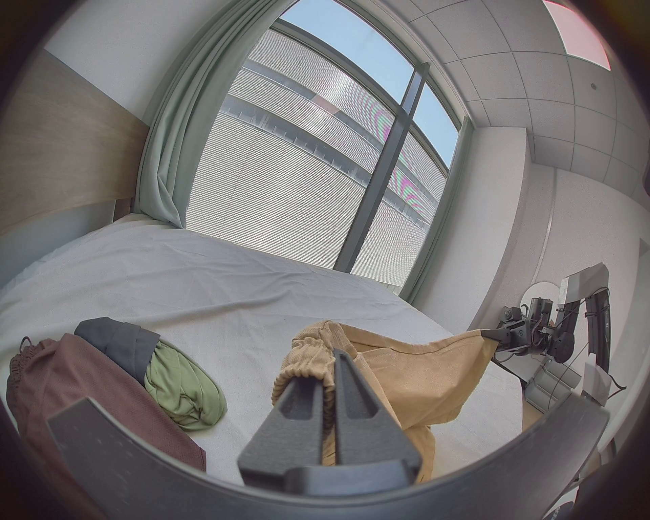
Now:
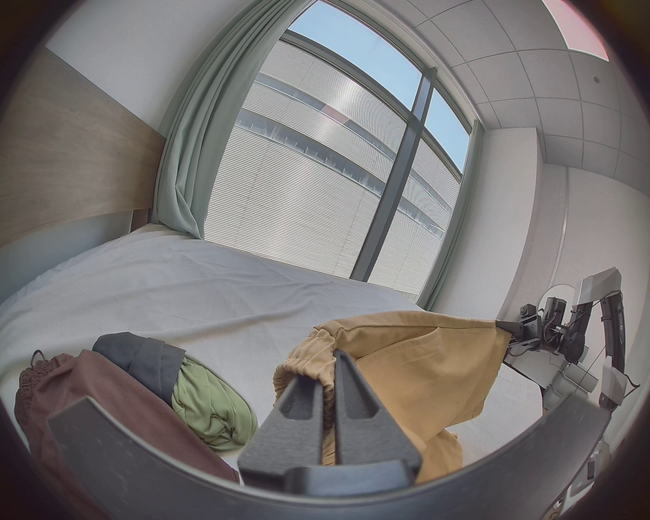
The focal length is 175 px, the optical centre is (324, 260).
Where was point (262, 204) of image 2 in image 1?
[244, 193]
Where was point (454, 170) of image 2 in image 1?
[441, 165]
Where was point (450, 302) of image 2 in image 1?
[433, 295]
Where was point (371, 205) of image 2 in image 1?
[358, 197]
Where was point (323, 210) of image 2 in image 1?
[307, 200]
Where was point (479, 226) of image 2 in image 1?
[463, 221]
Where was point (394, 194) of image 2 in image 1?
[378, 186]
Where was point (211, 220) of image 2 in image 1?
[193, 210]
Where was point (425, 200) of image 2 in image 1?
[411, 194]
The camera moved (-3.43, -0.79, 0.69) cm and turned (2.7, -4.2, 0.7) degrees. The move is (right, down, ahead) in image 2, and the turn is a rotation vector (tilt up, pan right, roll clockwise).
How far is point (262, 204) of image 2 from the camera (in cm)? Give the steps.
Match in image 1: (244, 193)
Lens distortion: too large to triangulate
Estimated depth ≈ 106.0 cm
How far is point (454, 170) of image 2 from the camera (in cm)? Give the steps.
Match in image 1: (441, 165)
Lens distortion: too large to triangulate
Estimated depth ≈ 169.0 cm
